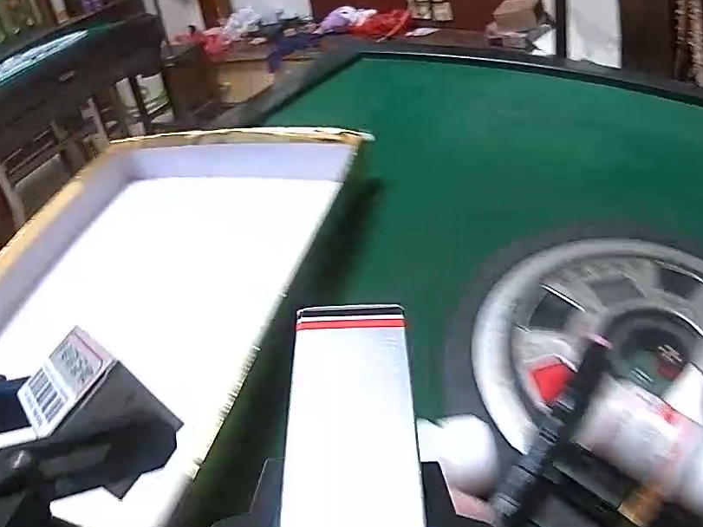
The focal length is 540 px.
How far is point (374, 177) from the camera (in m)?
0.407
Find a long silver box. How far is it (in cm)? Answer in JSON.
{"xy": [351, 496], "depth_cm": 9.3}
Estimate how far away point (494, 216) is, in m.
0.349
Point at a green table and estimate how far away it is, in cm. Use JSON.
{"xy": [620, 149], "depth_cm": 39.8}
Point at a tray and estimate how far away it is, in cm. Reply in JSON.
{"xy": [221, 145], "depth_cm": 40.3}
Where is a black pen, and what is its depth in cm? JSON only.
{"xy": [550, 435], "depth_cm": 20.5}
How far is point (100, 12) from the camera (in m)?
2.488
